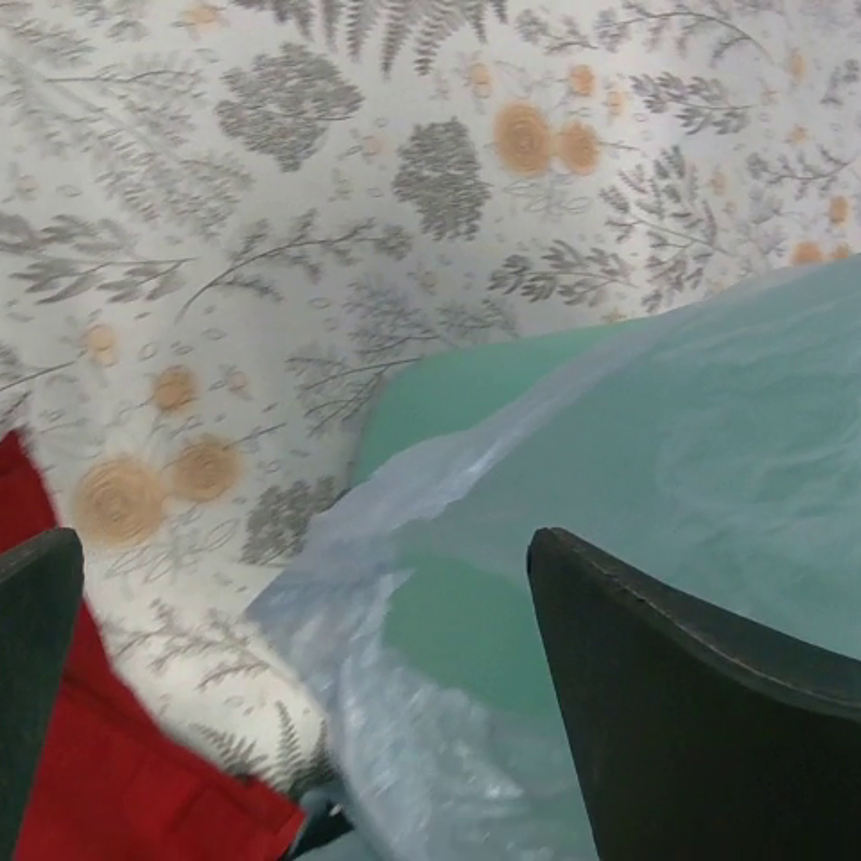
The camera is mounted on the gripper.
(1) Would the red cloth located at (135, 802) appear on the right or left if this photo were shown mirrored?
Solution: right
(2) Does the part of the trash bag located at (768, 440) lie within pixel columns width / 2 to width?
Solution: yes
